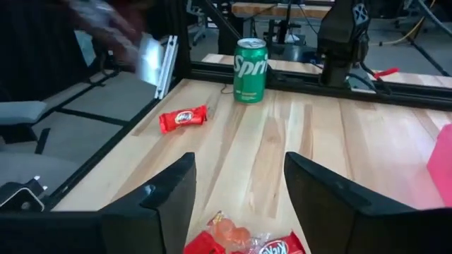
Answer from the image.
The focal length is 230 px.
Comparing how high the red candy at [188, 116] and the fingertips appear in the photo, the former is higher.
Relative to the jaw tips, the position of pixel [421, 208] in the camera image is lower.
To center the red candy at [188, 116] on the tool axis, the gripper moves 0.08 m to the left and 0.08 m down.
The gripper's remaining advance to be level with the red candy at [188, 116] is 0.31 m.
